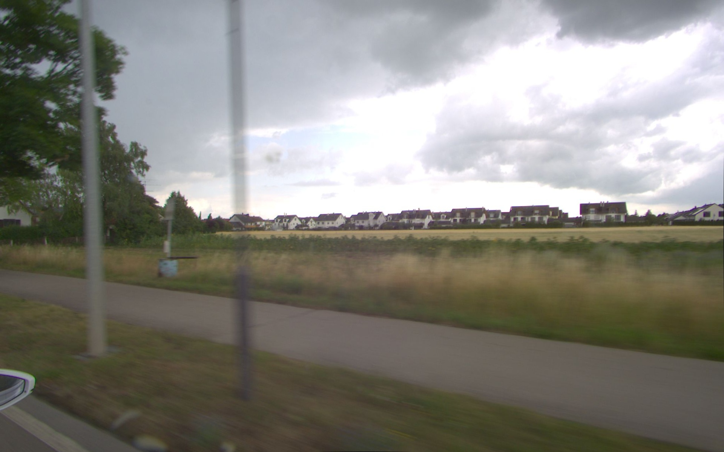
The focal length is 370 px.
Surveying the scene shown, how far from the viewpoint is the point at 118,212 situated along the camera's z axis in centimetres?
4675

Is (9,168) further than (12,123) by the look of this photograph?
Yes

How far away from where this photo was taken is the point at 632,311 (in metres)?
5.74

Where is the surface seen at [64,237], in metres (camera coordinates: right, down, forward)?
(-35.42, 0.51, 43.99)

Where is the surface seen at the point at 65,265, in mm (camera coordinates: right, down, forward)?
(-13411, 1405, 16727)

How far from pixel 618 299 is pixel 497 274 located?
190cm

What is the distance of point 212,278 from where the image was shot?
1080 cm

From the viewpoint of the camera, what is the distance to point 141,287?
37.0 ft

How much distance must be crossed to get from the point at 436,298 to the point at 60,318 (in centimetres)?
704

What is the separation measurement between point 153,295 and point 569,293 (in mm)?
9736

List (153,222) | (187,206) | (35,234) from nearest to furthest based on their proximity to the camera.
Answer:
(35,234) < (153,222) < (187,206)

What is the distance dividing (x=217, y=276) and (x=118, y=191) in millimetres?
44192

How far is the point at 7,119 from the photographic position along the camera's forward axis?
22.9ft

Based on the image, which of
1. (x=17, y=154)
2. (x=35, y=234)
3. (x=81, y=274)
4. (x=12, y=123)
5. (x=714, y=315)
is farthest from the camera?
(x=35, y=234)

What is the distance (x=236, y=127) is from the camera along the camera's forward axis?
10.4ft

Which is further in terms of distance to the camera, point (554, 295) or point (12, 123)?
point (12, 123)

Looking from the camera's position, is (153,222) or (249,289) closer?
(249,289)

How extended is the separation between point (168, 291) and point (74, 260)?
32.9 feet

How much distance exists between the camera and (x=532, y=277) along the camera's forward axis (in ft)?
21.5

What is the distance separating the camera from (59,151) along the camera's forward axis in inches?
282

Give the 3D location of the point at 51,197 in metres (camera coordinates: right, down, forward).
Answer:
(-35.27, -3.89, 41.96)

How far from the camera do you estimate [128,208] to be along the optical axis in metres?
46.8

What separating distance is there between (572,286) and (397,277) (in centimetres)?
332
